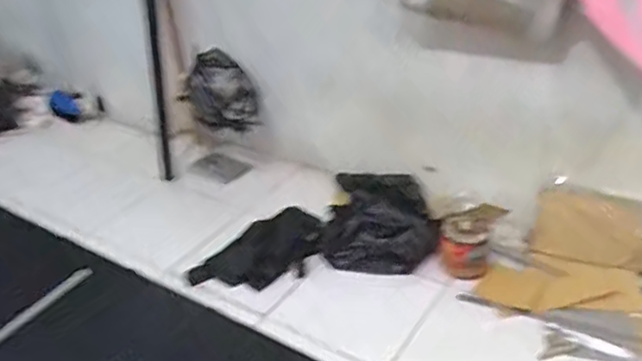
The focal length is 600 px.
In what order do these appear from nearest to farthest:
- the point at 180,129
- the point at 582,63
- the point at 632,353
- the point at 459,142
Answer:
the point at 632,353, the point at 582,63, the point at 459,142, the point at 180,129

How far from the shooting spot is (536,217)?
1.99 metres

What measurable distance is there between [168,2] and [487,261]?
126.5 cm

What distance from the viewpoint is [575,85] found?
1.76 meters

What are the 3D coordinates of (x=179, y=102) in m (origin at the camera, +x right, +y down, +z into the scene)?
(-0.511, -0.281, 2.154)

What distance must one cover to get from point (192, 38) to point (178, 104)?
0.24m

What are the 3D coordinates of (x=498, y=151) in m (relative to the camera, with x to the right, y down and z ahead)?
(0.603, -0.098, 2.036)

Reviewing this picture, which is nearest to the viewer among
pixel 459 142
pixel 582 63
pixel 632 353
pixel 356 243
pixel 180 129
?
pixel 632 353

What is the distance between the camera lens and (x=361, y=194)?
78.78 inches

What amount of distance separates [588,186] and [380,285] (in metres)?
0.72

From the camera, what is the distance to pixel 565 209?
6.295ft

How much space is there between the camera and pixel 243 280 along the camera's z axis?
1.83m

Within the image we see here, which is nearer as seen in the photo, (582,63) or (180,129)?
(582,63)

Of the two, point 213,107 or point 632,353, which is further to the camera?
point 213,107

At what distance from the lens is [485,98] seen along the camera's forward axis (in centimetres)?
198.0

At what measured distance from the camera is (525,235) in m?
2.00

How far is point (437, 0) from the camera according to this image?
1681 mm

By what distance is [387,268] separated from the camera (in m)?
1.84

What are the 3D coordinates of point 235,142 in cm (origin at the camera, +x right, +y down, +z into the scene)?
(-34.9, -15.6, 243.3)

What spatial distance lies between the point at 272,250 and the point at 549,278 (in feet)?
2.70

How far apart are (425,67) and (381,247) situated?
24.27 inches

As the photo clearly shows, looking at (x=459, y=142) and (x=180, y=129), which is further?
(x=180, y=129)

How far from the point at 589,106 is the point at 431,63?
499 millimetres
